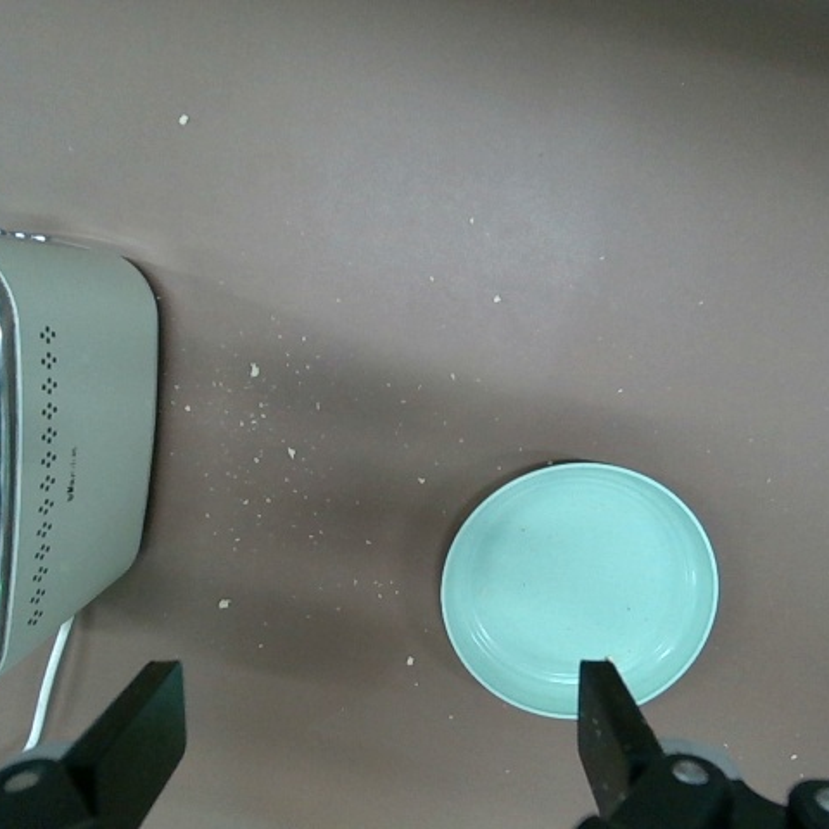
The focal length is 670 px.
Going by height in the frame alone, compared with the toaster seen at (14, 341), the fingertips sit lower.
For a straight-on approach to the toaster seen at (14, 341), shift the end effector 7.3 inches left and 3.4 inches up.
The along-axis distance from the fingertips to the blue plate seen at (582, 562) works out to 13.0 inches.
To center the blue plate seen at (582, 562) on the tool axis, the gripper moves 5.0 inches right and 2.8 inches down.
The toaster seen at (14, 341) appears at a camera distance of 12.4 inches.
